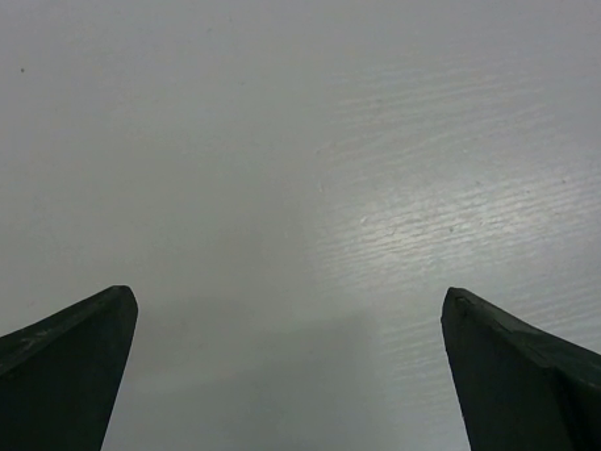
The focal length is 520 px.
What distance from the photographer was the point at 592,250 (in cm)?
23.7

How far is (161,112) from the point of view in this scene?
0.796ft

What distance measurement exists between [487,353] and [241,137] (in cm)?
16.2

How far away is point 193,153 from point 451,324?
0.148 metres

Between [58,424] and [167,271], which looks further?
[167,271]

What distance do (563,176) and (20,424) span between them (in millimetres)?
238

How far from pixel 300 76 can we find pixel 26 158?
133 millimetres

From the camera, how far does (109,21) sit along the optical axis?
0.248 meters

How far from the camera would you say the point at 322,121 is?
9.58 inches

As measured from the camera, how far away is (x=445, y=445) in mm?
223

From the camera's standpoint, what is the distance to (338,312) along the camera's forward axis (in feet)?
0.757

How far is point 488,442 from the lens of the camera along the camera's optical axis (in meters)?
0.112

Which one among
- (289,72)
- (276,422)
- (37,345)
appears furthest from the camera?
(289,72)

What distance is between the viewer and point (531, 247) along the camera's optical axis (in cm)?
23.6

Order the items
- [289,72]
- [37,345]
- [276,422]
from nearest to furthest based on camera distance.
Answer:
[37,345]
[276,422]
[289,72]

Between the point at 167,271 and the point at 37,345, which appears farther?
the point at 167,271

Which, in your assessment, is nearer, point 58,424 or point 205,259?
point 58,424

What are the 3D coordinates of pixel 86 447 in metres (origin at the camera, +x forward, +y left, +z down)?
(0.118, 0.050, 0.052)

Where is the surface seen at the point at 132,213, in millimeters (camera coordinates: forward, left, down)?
(236, 77, -5)

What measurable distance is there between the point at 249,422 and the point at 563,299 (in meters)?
0.153

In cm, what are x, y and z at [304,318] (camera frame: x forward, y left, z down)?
(23.0, -0.2, 4.2)

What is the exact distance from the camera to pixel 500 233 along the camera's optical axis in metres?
0.237

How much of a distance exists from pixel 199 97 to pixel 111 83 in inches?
1.66
